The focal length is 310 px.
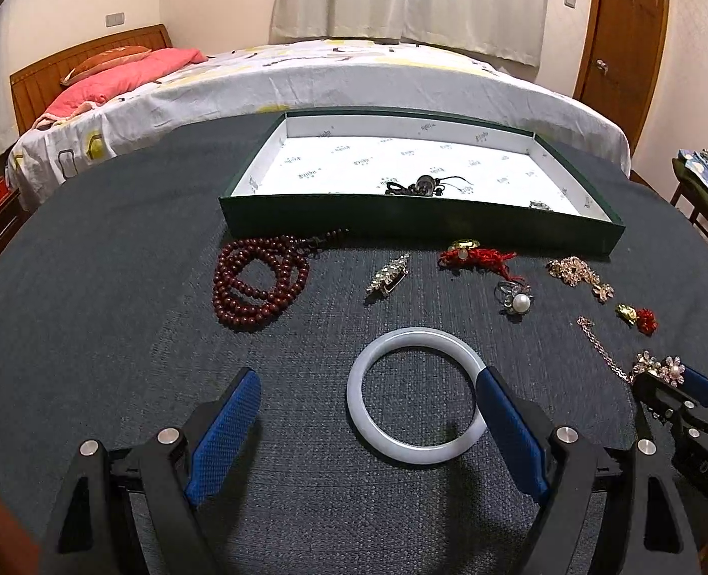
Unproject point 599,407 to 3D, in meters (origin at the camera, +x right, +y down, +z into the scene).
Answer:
(0.137, 0.068, 0.125)

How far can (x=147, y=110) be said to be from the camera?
538 millimetres

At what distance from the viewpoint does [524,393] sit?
137mm

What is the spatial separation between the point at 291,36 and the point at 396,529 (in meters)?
2.14

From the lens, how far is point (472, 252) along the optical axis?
193 mm

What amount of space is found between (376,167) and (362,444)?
0.836 feet

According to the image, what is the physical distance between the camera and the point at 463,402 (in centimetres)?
13.6

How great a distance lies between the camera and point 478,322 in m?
0.17

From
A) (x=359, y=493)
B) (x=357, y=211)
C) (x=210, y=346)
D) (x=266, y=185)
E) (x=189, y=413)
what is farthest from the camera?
(x=266, y=185)

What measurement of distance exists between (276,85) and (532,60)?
73.10 inches

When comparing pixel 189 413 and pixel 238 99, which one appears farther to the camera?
pixel 238 99

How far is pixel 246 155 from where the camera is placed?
32.1 cm

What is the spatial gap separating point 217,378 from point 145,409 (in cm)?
4.7

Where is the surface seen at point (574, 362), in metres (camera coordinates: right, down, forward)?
(0.130, 0.045, 0.147)

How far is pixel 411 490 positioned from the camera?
109mm

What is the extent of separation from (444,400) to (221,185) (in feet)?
0.88

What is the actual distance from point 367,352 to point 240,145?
0.32 metres

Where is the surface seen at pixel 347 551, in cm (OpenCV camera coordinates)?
(-0.4, 10.5, 9.1)

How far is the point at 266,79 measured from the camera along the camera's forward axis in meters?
0.52

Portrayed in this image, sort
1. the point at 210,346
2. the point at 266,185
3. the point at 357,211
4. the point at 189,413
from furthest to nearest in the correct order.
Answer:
the point at 266,185 > the point at 357,211 > the point at 210,346 > the point at 189,413

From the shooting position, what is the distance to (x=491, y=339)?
161 mm

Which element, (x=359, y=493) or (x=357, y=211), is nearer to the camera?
(x=359, y=493)

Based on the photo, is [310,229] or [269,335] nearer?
[269,335]
